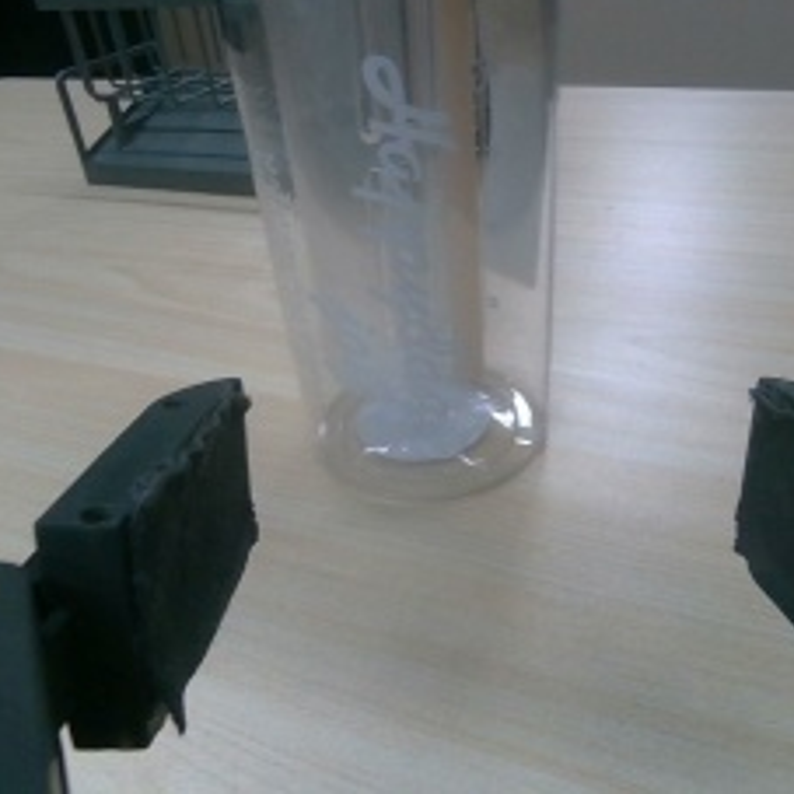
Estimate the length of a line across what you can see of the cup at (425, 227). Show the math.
Actual size ≈ 7.0 cm
Edges: (267, 227), (550, 227)
Apparent size = 550 - 267 = 283 px
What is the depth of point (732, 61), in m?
1.532
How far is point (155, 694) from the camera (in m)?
0.071
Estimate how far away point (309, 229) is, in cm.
17.7
